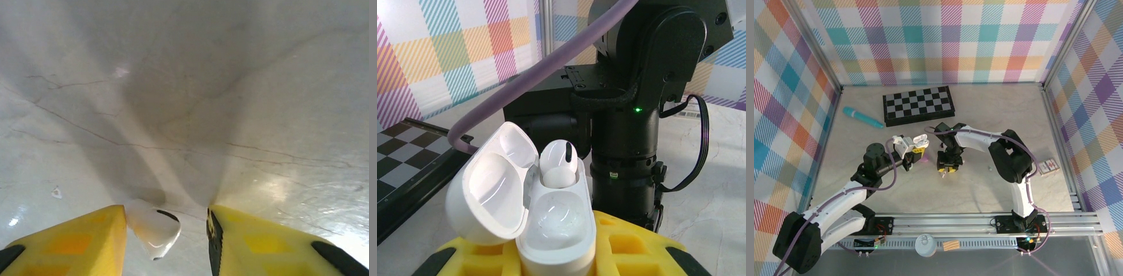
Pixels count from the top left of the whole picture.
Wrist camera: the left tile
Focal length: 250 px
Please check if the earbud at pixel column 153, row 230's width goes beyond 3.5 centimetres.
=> no
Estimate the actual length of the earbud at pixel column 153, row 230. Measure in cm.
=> 2.2 centimetres
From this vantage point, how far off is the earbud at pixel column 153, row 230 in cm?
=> 9.0 centimetres
